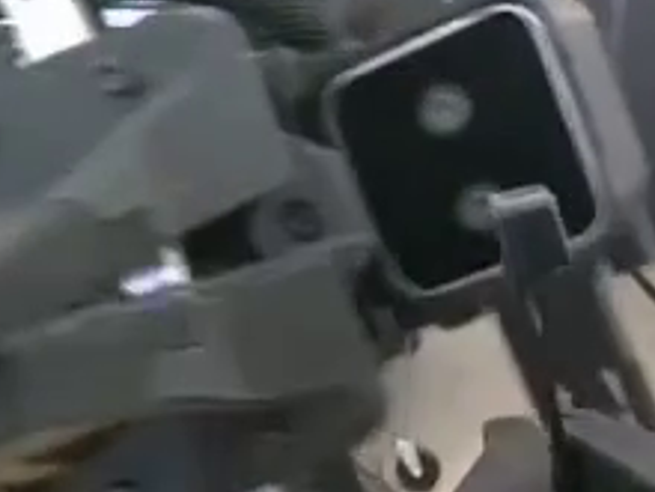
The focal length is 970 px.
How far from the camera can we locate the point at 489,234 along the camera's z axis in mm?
169

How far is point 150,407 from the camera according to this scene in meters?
0.12

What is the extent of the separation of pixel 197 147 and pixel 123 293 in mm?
28

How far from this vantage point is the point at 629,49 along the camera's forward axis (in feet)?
14.11

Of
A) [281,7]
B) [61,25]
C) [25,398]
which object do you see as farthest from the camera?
[281,7]

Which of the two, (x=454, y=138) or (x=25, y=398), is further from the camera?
(x=454, y=138)

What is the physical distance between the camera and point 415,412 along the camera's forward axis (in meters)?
2.88

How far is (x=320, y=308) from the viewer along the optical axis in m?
0.14

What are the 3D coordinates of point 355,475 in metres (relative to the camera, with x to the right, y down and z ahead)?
(0.005, 0.039, 0.164)

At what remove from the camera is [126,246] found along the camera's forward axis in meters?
0.12

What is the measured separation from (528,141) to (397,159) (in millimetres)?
24

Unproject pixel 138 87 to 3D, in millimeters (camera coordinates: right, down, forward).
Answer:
(-26, -22, 143)

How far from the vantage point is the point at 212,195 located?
138mm

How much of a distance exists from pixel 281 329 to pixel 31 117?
47 mm

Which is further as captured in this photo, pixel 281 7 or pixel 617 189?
pixel 281 7

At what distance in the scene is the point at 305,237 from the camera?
0.16m

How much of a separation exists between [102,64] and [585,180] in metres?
0.08

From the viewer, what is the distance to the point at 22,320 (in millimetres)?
103

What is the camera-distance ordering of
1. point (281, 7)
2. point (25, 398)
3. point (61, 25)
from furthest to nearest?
point (281, 7)
point (61, 25)
point (25, 398)

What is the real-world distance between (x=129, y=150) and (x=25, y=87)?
0.03 meters

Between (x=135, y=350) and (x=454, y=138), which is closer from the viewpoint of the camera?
(x=135, y=350)

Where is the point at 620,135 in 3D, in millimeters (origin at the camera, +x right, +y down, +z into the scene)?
(53, -20, 170)

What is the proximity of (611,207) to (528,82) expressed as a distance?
0.084 feet
